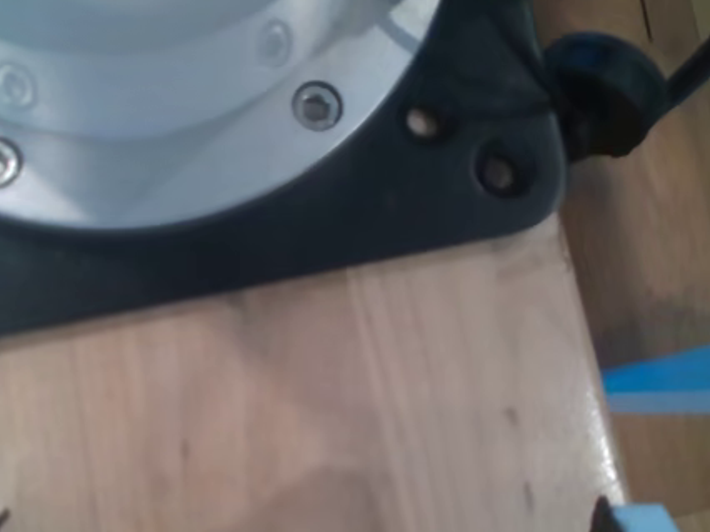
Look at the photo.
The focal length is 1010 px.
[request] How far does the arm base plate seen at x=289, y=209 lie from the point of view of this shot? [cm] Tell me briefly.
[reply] The camera sees the arm base plate seen at x=289, y=209 at a depth of 16.6 centimetres.
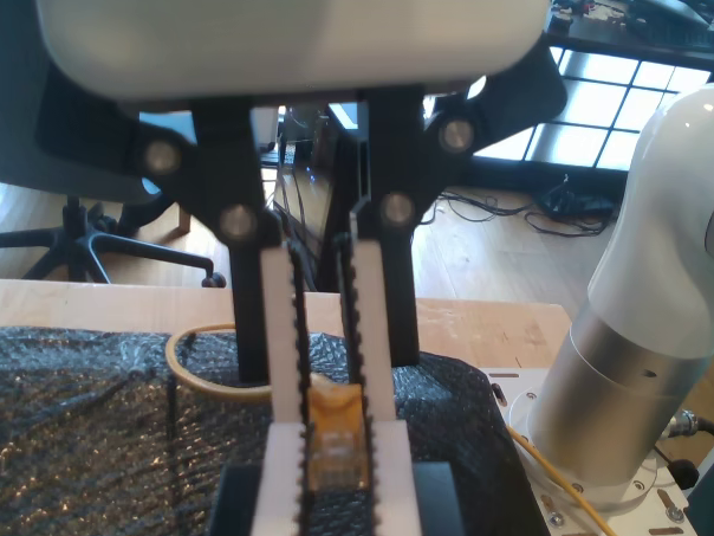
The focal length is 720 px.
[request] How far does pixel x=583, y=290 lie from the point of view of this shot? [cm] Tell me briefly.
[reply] The camera sees pixel x=583, y=290 at a depth of 221.2 centimetres.
